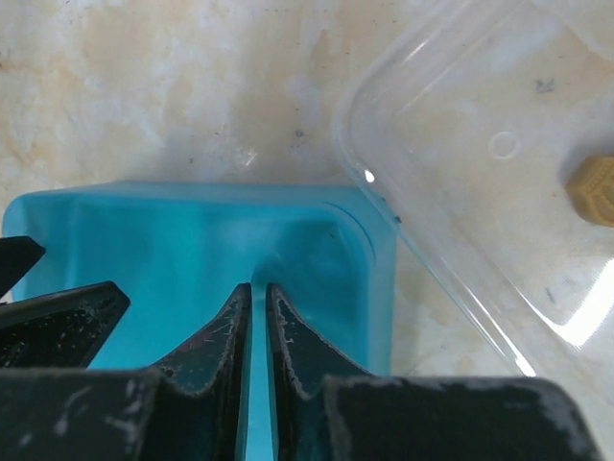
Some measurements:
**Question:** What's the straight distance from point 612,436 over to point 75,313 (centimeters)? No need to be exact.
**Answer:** 22 cm.

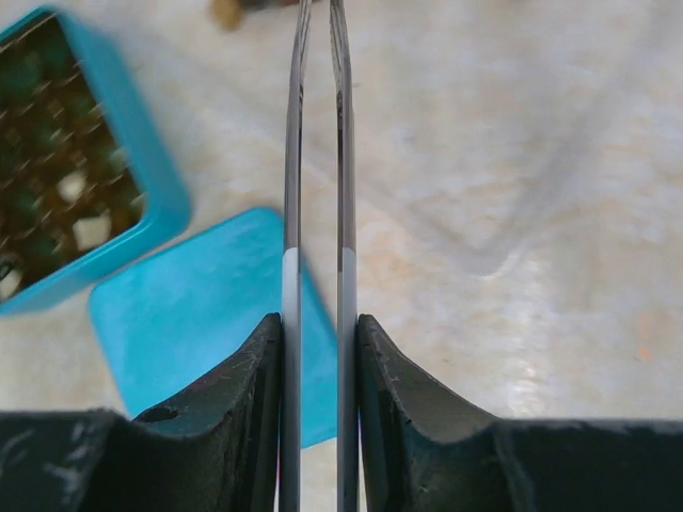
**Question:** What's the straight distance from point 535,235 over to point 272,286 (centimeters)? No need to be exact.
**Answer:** 20 cm.

